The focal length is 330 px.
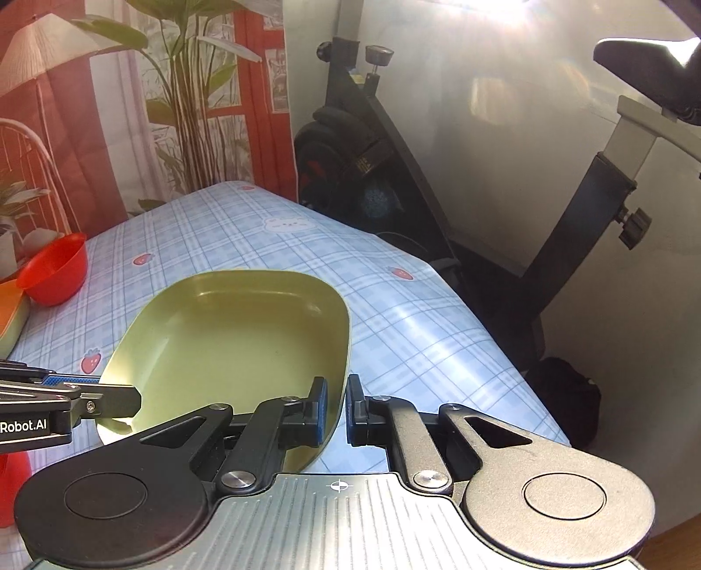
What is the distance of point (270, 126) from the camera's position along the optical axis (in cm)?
61.7

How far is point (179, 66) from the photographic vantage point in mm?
437

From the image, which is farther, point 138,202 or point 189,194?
point 138,202

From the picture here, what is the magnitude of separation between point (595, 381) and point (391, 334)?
0.738 meters

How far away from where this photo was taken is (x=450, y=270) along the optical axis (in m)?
0.422

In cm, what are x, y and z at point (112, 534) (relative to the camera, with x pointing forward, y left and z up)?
(3.5, 3.8, -3.8)

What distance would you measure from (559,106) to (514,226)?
33.0cm

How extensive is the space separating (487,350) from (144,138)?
66.1cm

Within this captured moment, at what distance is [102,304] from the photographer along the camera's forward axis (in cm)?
30.1

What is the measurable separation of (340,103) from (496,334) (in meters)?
0.593

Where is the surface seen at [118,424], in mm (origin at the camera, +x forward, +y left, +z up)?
(137, 115, -63)

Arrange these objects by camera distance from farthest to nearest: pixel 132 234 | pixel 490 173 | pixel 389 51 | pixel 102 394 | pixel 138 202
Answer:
pixel 490 173
pixel 138 202
pixel 389 51
pixel 132 234
pixel 102 394

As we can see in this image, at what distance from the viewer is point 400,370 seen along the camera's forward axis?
0.786ft

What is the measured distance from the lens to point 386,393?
0.225 m

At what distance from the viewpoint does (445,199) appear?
871 millimetres

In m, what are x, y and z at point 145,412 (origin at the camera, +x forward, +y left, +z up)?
(0.153, 0.106, -0.059)

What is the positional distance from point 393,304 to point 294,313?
0.128 m

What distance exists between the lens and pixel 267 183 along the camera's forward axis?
2.277 ft

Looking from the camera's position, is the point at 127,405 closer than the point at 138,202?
Yes

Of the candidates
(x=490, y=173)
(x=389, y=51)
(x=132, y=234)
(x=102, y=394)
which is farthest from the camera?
(x=490, y=173)

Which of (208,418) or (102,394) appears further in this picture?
(102,394)

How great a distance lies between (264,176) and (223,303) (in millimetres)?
570

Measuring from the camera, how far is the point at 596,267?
0.550 metres
